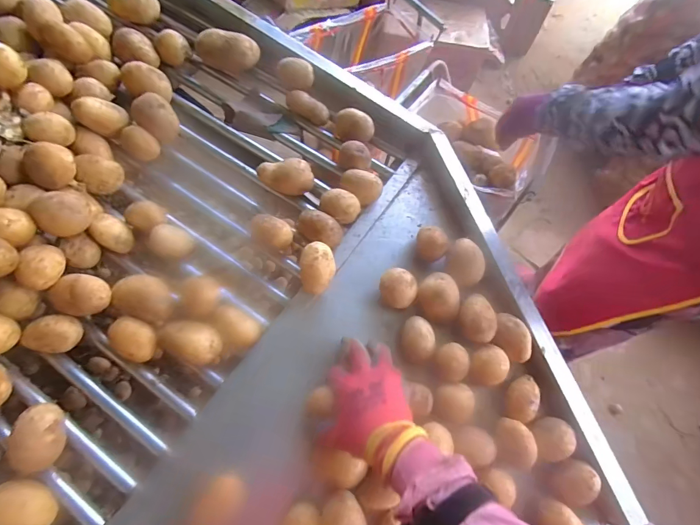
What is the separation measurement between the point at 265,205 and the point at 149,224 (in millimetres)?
400

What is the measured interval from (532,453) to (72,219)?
2.042ft

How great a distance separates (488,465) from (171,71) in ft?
2.679

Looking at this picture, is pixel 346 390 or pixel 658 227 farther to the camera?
pixel 658 227

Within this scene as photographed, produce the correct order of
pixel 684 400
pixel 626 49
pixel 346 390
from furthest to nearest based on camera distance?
pixel 626 49 → pixel 684 400 → pixel 346 390

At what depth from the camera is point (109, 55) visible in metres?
0.620

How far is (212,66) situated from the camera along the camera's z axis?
65.6 centimetres

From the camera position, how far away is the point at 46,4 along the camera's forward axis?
0.588 m

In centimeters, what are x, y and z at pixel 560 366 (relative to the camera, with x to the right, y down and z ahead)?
(28.2, 14.0, 49.1)

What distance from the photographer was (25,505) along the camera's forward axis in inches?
14.64

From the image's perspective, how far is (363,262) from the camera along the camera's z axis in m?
0.553

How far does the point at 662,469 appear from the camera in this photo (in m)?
1.186

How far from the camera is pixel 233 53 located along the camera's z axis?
637 millimetres

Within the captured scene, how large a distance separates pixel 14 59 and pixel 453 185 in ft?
2.076

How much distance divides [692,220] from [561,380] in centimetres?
38.0

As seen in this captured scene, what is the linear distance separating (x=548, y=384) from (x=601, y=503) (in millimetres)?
163

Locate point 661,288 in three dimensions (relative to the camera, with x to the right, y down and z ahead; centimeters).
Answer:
(55.7, 4.6, 65.5)

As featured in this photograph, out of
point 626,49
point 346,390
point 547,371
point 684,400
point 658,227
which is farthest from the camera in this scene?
point 626,49

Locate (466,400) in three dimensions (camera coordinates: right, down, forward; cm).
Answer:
(14.7, 17.4, 46.1)

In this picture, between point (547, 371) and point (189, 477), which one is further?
point (547, 371)

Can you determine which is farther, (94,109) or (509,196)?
(509,196)

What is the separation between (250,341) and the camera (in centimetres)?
48.2

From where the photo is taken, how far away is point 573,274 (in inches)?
31.45
